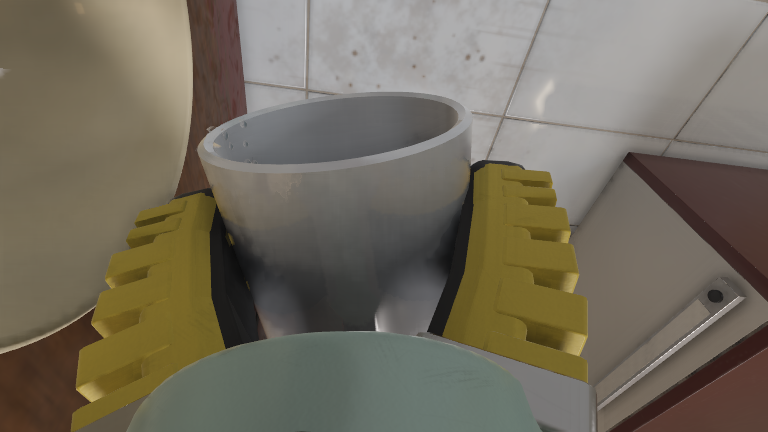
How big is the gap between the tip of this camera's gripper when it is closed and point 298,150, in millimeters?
45

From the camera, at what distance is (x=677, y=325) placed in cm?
48.6

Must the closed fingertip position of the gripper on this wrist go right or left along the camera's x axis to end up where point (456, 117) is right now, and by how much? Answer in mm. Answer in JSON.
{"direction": "right", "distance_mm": 33}

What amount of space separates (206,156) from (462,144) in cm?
6.3

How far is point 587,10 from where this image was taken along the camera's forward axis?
47.0cm

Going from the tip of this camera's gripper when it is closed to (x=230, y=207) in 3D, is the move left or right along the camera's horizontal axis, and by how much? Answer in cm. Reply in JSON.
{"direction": "left", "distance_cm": 2.7}

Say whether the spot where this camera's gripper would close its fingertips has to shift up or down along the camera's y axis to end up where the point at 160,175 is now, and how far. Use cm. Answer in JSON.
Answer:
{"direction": "up", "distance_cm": 2.1}

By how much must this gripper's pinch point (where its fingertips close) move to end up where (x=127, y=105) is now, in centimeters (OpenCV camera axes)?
(-9.7, -5.0, 3.4)

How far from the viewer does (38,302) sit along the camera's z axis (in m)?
0.099

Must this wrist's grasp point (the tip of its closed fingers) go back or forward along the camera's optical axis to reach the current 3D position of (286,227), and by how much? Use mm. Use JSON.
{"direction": "back", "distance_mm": 36}

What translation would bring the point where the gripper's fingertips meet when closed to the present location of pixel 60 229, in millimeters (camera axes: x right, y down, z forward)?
(-102, 1, 7)

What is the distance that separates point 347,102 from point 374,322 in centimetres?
8.6

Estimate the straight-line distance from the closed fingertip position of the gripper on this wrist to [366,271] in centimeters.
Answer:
3.2

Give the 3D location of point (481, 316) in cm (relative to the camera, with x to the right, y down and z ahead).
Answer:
(1.8, 1.9, 6.6)

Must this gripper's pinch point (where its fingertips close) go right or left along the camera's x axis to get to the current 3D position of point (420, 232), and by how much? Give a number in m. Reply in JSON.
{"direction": "right", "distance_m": 0.020}

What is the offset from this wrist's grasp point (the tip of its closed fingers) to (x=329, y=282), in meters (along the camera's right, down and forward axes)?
(-0.003, 0.013, -0.029)

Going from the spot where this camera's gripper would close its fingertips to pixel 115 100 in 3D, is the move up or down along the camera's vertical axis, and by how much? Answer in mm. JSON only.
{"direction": "up", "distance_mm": 52}

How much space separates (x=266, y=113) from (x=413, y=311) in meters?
0.086

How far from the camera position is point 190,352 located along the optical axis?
0.065 meters

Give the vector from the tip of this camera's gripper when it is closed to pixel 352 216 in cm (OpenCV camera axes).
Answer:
(0.4, -0.4, -3.8)
